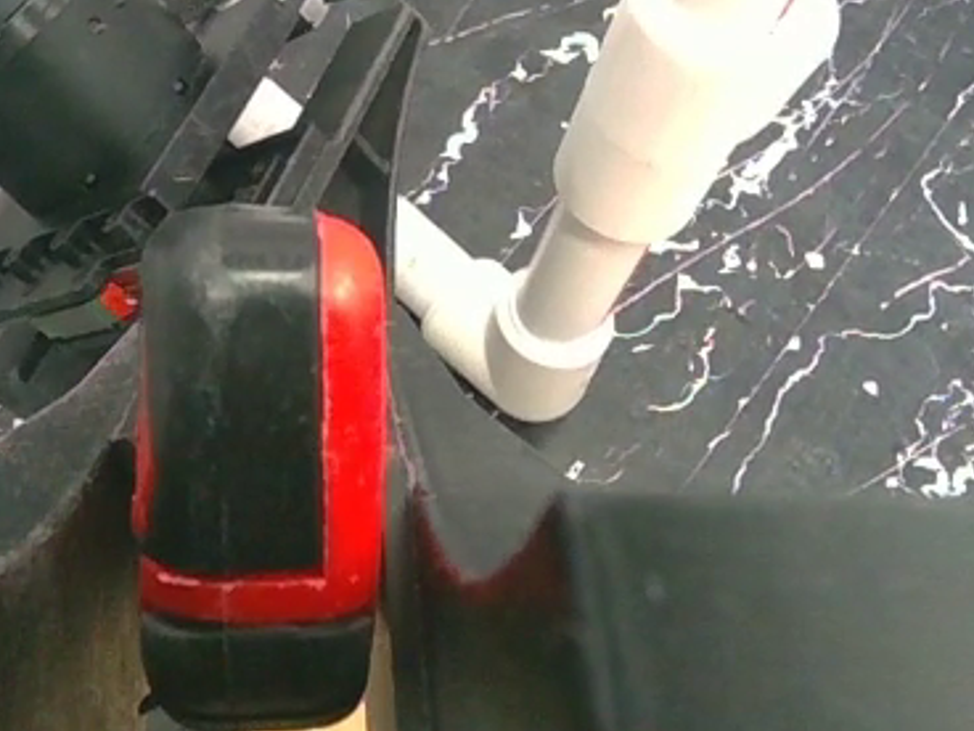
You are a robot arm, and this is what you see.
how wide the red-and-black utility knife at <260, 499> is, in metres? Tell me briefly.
About 0.020 m.
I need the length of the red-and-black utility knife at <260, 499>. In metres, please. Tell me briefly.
That's around 0.043 m.
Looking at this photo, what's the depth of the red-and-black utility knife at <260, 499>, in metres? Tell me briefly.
0.092 m from the camera.
